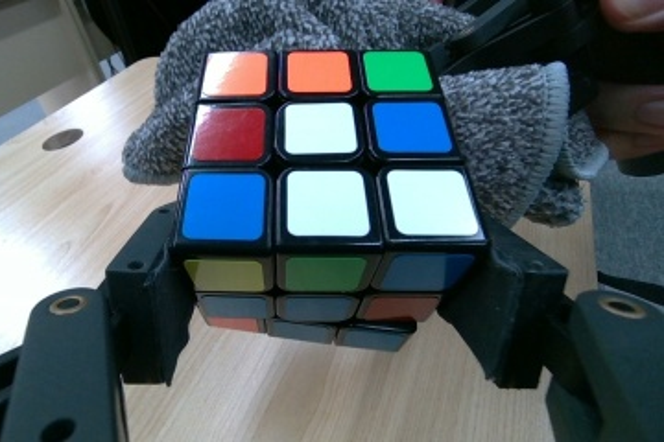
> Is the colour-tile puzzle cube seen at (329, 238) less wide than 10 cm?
Yep.
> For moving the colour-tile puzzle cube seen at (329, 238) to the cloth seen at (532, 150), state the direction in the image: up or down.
Up.
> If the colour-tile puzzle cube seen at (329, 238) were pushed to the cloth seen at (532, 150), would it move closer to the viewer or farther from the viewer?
Farther.
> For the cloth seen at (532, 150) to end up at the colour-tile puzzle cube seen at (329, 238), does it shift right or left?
Left.
